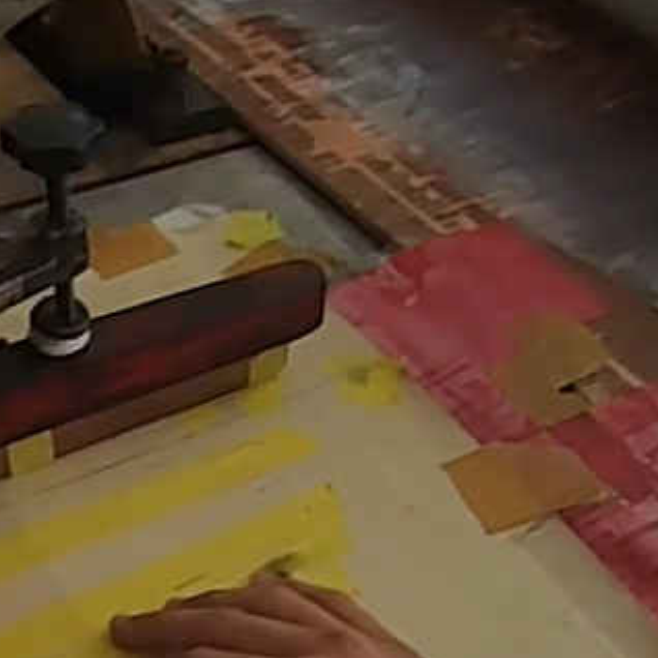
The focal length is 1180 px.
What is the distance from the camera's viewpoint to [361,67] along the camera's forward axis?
78.3 centimetres

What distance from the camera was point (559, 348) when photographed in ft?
1.927

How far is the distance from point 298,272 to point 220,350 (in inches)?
1.99

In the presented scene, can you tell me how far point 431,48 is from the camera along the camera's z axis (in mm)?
850

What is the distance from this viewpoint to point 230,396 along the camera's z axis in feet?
1.833

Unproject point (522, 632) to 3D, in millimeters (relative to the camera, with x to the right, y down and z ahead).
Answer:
(75, 118, 464)

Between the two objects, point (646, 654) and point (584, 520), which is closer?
point (646, 654)

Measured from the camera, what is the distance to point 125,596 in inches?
17.96

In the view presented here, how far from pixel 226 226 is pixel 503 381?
0.185m

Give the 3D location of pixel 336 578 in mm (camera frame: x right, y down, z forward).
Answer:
(3, 99, 466)

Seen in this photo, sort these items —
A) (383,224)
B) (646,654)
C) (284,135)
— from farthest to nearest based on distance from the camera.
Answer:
(284,135), (383,224), (646,654)

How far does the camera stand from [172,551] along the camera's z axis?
480 millimetres

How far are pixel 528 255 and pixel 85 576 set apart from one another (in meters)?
0.305

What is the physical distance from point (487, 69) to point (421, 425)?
0.357m

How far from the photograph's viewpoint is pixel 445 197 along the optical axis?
26.99 inches

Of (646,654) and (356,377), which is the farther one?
(356,377)

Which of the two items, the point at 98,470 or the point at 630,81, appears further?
the point at 630,81

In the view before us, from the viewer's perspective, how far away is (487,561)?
1.603 feet

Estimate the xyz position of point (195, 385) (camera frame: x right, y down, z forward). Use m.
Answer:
(-0.061, 0.026, 0.540)

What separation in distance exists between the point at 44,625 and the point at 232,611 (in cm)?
7.8

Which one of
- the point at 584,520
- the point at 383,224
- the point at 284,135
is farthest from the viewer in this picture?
the point at 284,135

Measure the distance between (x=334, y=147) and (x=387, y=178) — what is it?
0.133 feet

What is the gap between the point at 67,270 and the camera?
1.449ft
